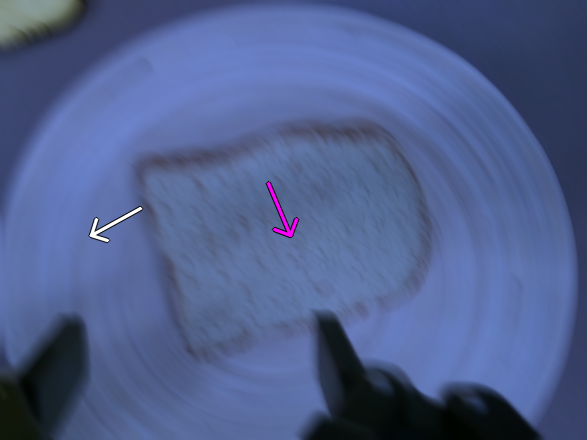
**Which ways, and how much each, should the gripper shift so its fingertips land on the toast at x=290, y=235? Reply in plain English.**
4.4 centimetres right, 1.5 centimetres up and 7.4 centimetres forward, relative to the hand.

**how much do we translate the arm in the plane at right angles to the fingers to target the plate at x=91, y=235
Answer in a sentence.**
Move 6.3 centimetres left and 1.4 centimetres up to align with the plate at x=91, y=235.

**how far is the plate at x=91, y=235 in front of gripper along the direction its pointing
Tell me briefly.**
Estimated 7.9 centimetres.

